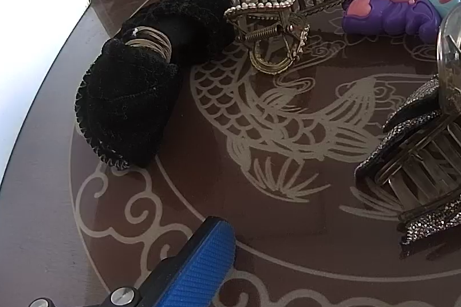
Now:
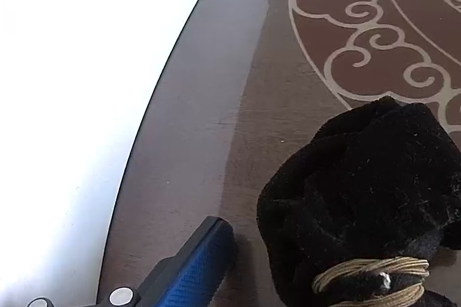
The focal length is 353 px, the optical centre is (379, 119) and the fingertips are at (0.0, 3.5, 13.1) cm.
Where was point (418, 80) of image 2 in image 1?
[135, 215]
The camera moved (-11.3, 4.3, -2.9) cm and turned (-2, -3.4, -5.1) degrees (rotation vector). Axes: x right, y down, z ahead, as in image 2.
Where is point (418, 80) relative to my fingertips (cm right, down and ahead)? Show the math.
Match in image 1: (135, 215)
Lens distortion: too large to triangulate
Depth: about 15.3 cm
Right of the camera = (x - centre x) * depth / focal length = (418 - 379) * 15.3 / 353 = 1.7 cm
Down from the camera = (y - centre y) * depth / focal length = (80 - 119) * 15.3 / 353 = -1.7 cm
Offset = (right, down, depth) - fingertips = (1.7, -1.7, 15.3) - (0.0, 3.5, 13.1) = (1.7, -5.2, 2.2) cm
Between the fingers? no
